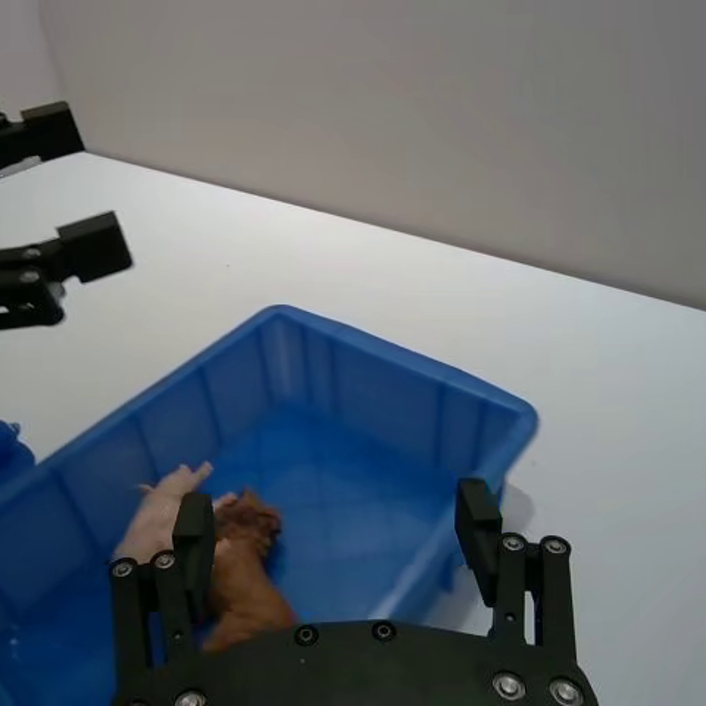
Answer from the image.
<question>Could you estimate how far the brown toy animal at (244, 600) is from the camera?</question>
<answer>It's roughly 0.261 m from the lens.</answer>
